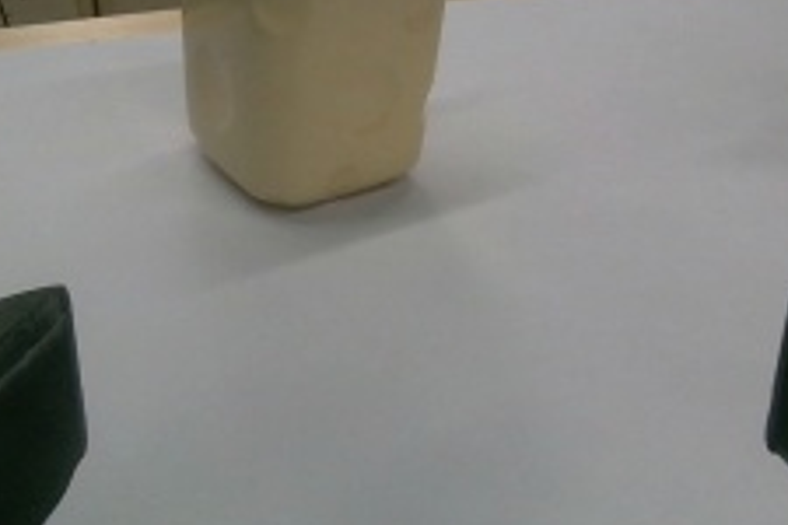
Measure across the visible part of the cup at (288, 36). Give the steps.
Real size ~ 9.7 cm
Edge pixels: (183, 36), (439, 36)
Size in the image = 439 - 183 = 256 px
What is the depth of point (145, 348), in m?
0.23
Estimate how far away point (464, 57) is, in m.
0.45
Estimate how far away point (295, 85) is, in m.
0.26
